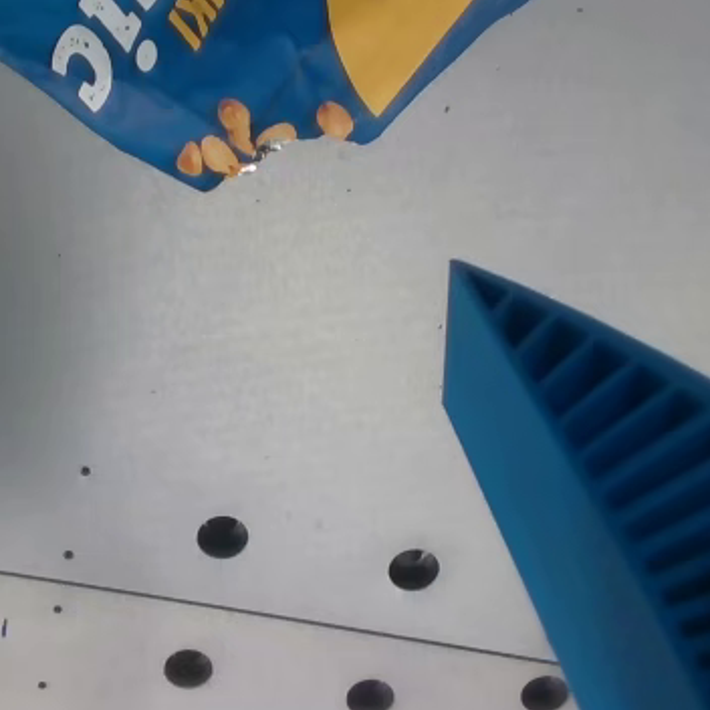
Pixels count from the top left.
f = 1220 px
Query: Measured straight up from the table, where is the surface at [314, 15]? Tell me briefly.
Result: Measured up from the table, the surface at [314, 15] is at 2.9 cm.
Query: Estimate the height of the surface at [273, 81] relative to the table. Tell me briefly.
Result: The surface at [273, 81] is 3.1 cm above the table.
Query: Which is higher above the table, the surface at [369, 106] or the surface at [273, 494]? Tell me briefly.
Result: Of the surface at [369, 106] and the surface at [273, 494], the surface at [369, 106] is higher.
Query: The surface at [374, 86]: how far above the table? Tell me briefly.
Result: Measured up from the table, the surface at [374, 86] is at 3.5 cm.
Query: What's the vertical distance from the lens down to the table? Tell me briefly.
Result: The lens's height over the table is 35.3 cm.
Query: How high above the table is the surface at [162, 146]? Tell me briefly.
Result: Measured up from the table, the surface at [162, 146] is at 2.5 cm.
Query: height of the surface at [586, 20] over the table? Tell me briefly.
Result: The surface at [586, 20] is 0.0 cm above the table.
